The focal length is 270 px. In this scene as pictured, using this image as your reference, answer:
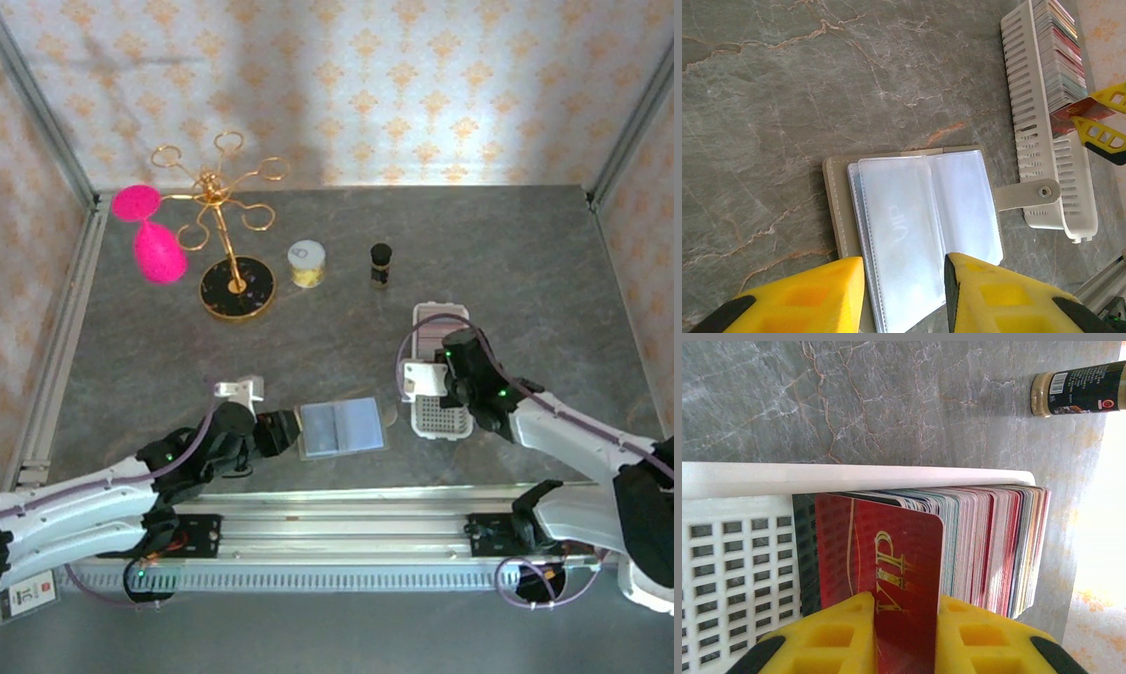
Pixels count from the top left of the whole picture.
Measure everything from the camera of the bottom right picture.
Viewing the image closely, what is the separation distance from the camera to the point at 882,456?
145 millimetres

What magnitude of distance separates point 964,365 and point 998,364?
4.3 cm

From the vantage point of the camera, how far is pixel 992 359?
0.638ft

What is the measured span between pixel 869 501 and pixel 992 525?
0.220 ft

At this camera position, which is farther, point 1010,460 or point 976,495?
point 1010,460

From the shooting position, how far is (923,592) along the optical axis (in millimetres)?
75

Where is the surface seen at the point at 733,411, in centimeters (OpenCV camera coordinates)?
(-6.2, -3.4, 9.7)

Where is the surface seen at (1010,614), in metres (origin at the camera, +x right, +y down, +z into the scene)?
(0.062, 0.065, 0.160)

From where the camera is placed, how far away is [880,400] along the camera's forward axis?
0.138 metres

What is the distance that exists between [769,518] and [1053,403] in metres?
0.239

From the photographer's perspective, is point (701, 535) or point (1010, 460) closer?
point (701, 535)

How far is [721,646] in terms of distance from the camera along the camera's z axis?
10.6 cm

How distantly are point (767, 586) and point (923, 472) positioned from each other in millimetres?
81

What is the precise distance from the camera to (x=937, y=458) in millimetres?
176

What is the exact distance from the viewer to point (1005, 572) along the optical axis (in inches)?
5.68

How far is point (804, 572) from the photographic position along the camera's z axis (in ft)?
0.407

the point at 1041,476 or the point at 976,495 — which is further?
the point at 1041,476

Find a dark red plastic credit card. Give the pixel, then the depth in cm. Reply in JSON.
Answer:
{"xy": [904, 573], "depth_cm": 7.8}
